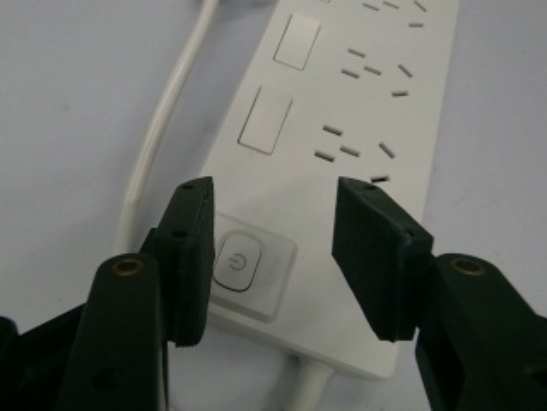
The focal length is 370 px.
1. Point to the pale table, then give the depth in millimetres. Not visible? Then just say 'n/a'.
(x=7, y=112), 154 mm
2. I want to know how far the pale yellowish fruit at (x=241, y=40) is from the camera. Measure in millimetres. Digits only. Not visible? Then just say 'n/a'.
n/a
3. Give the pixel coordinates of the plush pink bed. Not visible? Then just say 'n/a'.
n/a
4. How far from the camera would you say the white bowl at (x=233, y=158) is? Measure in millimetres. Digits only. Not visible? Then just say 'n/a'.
n/a
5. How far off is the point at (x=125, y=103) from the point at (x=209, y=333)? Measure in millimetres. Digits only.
108
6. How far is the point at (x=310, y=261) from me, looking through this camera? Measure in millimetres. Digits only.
129
